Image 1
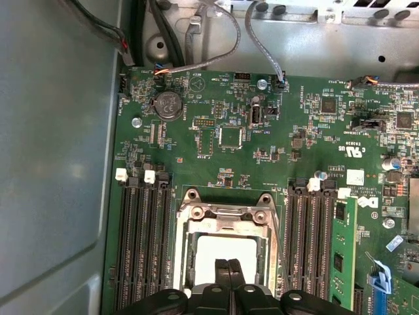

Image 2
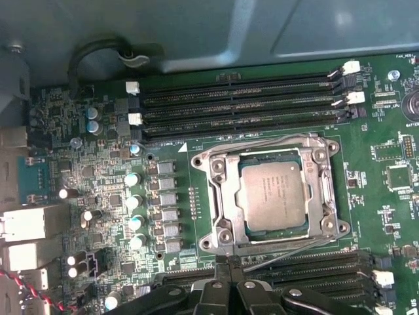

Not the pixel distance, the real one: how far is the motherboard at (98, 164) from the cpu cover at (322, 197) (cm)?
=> about 15.2 cm
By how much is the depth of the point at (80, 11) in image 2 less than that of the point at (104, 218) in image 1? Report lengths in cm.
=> 7.7 cm
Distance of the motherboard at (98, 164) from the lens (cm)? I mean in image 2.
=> about 17.7 cm
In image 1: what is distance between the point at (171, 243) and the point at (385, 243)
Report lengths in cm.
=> about 16.0 cm
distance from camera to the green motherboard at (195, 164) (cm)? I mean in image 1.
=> about 19.8 cm
